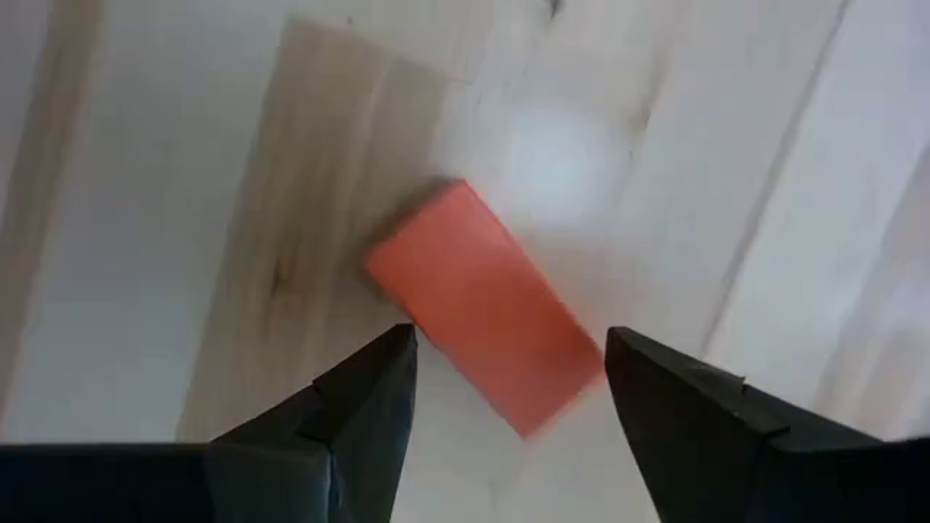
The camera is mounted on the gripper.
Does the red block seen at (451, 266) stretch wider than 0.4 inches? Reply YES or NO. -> YES
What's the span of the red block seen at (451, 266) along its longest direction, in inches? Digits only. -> 2.2
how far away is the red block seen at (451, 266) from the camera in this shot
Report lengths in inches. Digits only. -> 4.0
